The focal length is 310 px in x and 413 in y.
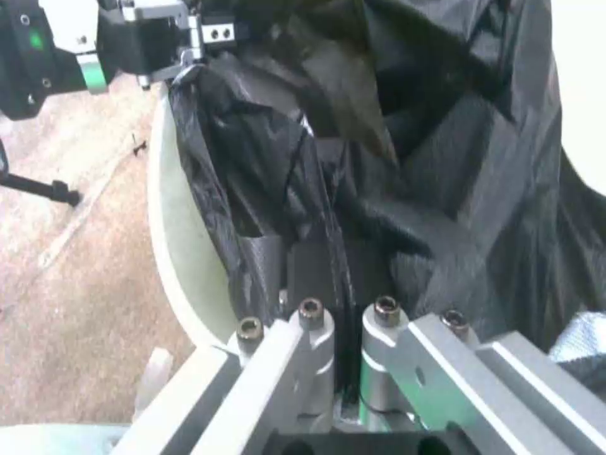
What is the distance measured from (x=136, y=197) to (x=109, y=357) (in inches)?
11.41

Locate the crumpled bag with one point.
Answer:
(442,190)

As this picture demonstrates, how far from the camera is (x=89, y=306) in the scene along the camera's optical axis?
645 mm

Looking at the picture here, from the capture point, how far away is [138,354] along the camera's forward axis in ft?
1.882

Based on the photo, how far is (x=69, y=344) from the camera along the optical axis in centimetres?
62.1

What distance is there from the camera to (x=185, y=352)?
548 mm

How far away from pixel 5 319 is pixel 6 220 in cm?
24.1

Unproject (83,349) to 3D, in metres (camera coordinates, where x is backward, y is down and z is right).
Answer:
(-0.609, 0.184, -0.447)

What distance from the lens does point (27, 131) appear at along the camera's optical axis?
95.2cm

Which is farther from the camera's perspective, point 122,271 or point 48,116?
point 48,116

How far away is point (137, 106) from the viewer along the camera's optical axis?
0.885 m

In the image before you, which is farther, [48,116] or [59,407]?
[48,116]

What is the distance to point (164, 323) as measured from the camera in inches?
23.08

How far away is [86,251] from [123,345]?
0.776ft

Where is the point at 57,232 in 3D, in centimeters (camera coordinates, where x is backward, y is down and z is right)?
(-75.2, 0.9, -61.8)

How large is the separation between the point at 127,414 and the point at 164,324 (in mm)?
126

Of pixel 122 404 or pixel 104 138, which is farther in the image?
pixel 104 138

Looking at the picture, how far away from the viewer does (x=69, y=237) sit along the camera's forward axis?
2.413ft
